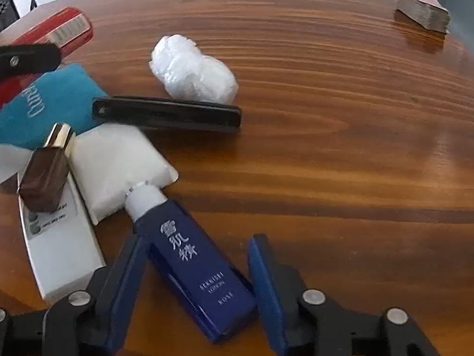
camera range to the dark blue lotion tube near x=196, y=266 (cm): 11.7
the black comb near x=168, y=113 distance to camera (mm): 185
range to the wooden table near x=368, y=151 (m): 0.173
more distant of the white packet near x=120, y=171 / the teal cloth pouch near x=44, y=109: teal cloth pouch
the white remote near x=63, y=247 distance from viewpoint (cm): 13.4
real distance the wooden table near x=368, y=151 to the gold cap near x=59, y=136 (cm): 20.0
